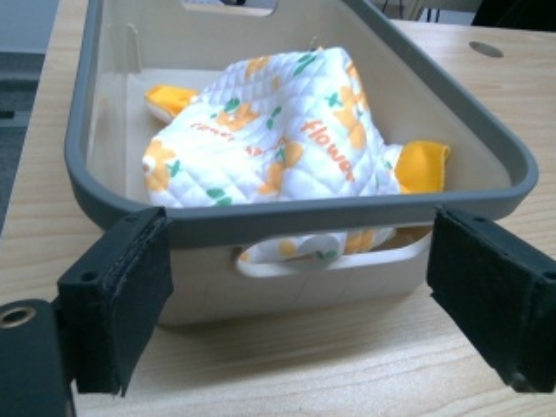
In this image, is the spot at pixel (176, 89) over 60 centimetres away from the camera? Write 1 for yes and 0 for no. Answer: 0
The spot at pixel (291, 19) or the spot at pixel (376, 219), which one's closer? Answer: the spot at pixel (376, 219)
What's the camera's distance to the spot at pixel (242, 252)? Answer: 14 centimetres
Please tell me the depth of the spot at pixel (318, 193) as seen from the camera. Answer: 15 centimetres
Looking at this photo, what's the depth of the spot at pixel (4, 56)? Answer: 121 centimetres
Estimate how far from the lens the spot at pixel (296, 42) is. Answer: 35 centimetres
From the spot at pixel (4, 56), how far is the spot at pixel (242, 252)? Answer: 150 centimetres
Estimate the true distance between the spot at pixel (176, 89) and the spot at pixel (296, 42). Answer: 13 centimetres
